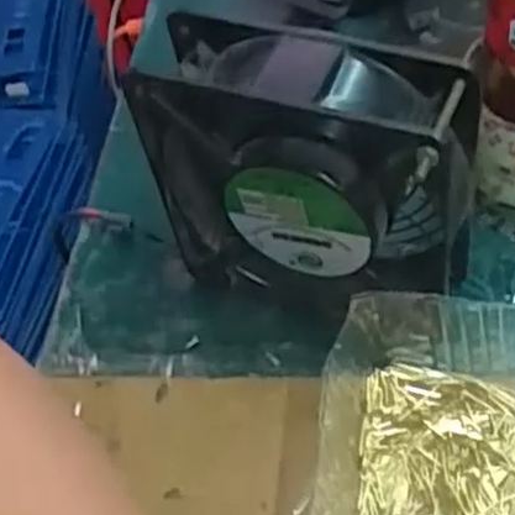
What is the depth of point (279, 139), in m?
0.31
